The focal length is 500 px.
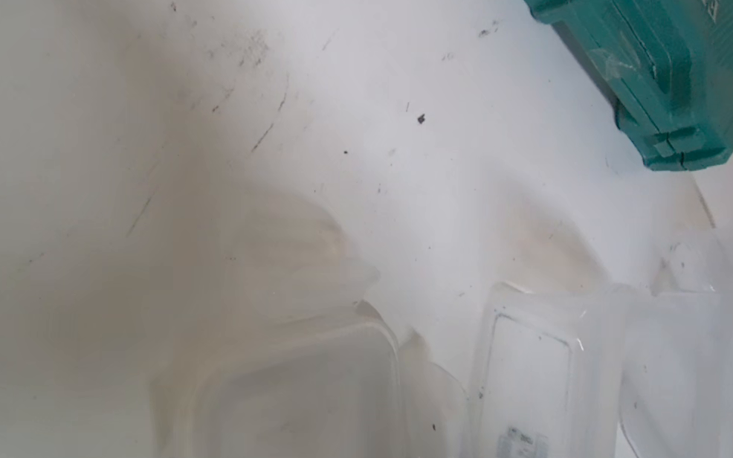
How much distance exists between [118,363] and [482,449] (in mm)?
201

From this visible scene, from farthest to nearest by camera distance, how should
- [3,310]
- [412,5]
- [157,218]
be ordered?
[412,5] → [157,218] → [3,310]

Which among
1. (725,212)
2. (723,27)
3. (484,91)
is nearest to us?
(484,91)

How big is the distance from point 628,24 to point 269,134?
0.921 feet

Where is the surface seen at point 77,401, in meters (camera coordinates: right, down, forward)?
(-0.096, 0.054, 0.153)

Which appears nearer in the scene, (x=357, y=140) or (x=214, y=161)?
(x=214, y=161)

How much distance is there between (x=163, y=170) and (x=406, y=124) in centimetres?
12.9

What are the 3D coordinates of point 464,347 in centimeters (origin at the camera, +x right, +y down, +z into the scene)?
(4.9, 5.8, 27.7)

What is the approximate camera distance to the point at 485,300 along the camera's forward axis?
0.29 m

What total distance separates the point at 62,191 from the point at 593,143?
0.35m

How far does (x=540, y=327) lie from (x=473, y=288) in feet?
0.21

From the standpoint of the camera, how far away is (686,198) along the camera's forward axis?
0.48m

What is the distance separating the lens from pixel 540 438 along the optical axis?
1.042 feet

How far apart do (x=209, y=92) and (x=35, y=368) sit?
11.0 cm

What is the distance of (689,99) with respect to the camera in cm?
36.7

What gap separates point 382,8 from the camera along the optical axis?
25.2 centimetres

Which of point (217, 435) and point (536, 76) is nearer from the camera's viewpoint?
point (217, 435)

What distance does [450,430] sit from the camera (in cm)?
26.7

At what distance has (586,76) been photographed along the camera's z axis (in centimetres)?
38.1

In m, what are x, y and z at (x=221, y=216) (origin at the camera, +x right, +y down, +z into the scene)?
(-0.057, -0.005, 0.189)

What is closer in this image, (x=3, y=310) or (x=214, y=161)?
(x=3, y=310)

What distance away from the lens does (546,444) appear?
32.1 centimetres

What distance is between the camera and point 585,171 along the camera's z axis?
1.220 feet
